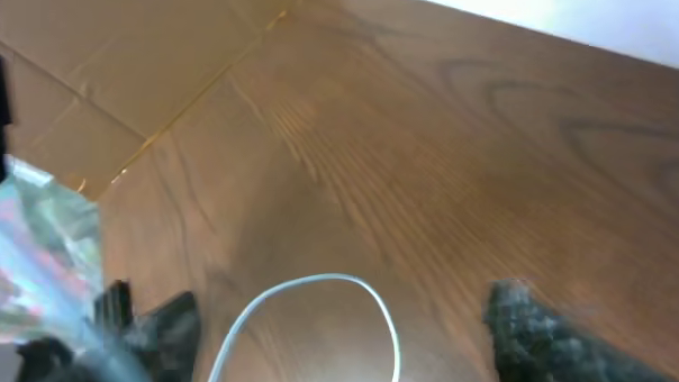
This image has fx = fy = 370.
Q1. Estimate depth: the spot at pixel (x=116, y=157).
A1. 883 mm

Q2. Which is the closer of the two, the spot at pixel (x=290, y=274) or the spot at pixel (x=349, y=23)?
A2. the spot at pixel (x=290, y=274)

Q3. farther from camera: the spot at pixel (x=519, y=101) than the spot at pixel (x=173, y=141)?
A3. no

Q4. For the spot at pixel (x=531, y=174) and the spot at pixel (x=52, y=300), which is farther from the camera?
A4. the spot at pixel (x=52, y=300)

Q5. Find the real distance, not the image one, between the spot at pixel (x=173, y=141) and the spot at pixel (x=531, y=174).
A5. 754 mm

